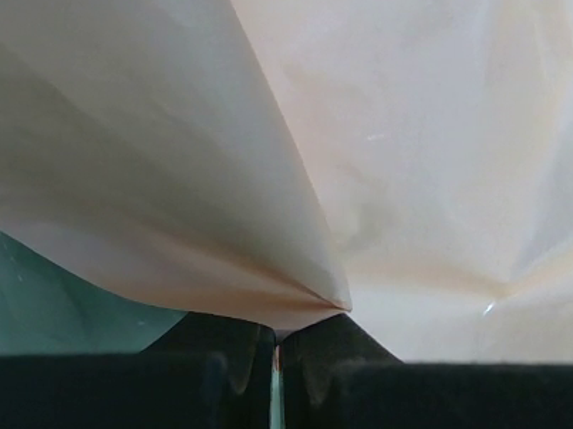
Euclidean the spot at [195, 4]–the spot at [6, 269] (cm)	6.8
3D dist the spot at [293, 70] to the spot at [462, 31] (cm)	5.0
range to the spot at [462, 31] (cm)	15.9
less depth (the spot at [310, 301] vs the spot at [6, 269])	spot at [310, 301]
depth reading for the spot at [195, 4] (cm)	12.4
